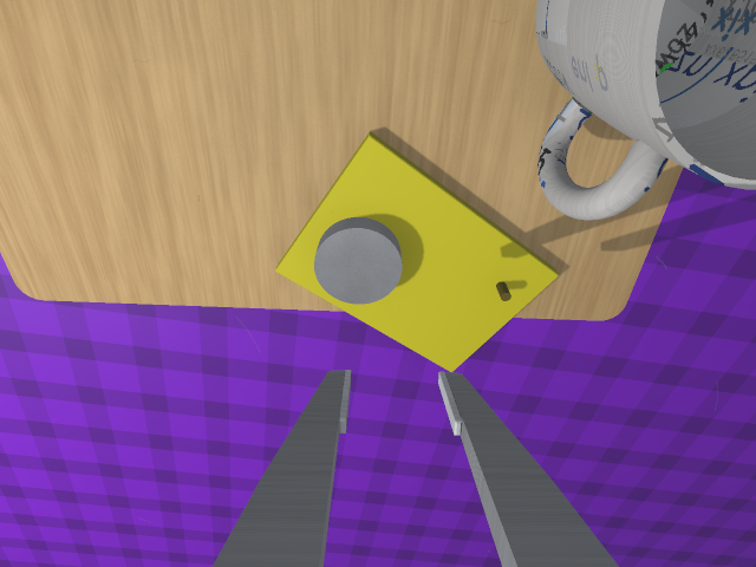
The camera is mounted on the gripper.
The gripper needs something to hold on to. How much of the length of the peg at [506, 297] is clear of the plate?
1.0 cm

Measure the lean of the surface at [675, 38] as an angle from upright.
90°

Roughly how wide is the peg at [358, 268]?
4.1 cm

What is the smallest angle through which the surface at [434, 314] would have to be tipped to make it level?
0°

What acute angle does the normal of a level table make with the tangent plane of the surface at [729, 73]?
5°

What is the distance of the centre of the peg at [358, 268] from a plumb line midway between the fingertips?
1.7 cm

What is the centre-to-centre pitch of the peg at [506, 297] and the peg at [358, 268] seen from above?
7.4 cm

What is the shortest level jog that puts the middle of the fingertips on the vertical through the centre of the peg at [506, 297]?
5.7 cm

